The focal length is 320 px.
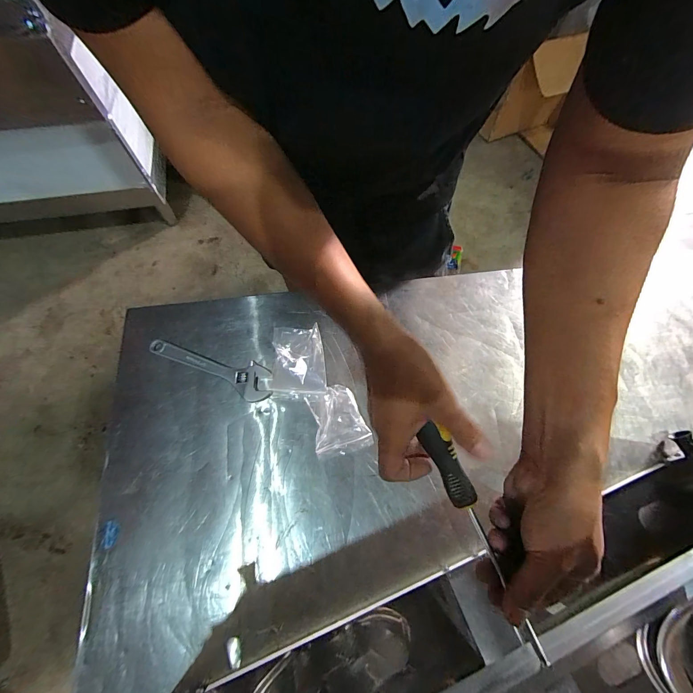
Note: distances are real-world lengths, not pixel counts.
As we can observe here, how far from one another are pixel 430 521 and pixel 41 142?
1.85 m

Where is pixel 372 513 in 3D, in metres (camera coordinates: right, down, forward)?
(0.032, 0.210, 0.397)

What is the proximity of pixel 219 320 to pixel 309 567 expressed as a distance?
1.182 ft

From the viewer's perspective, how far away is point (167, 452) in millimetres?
417

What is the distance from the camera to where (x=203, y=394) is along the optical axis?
44.2 centimetres

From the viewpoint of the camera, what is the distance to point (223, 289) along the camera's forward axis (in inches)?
54.68

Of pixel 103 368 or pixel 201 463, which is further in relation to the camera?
pixel 103 368

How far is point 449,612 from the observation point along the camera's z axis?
0.46 m

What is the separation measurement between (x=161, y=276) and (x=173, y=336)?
1120 millimetres

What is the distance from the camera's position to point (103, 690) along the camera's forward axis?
32.8 centimetres

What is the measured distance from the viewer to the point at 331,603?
14.07 inches

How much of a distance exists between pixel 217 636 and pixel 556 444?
1.324 feet

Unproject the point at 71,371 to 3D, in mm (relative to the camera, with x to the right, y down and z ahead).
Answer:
(-1067, 96, 1226)

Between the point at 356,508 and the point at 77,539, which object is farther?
the point at 77,539

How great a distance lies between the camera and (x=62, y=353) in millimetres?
1253

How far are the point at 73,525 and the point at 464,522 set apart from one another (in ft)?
4.24

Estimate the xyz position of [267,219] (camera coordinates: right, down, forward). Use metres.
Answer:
(-0.066, -0.105, 0.262)

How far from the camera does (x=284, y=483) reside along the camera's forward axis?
1.334 feet

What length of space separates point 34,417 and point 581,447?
157.9cm

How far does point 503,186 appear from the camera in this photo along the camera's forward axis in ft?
5.52

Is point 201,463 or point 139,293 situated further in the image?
point 139,293

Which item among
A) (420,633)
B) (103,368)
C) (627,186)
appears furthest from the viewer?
(103,368)

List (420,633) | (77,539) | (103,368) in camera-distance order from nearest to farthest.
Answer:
(420,633)
(77,539)
(103,368)
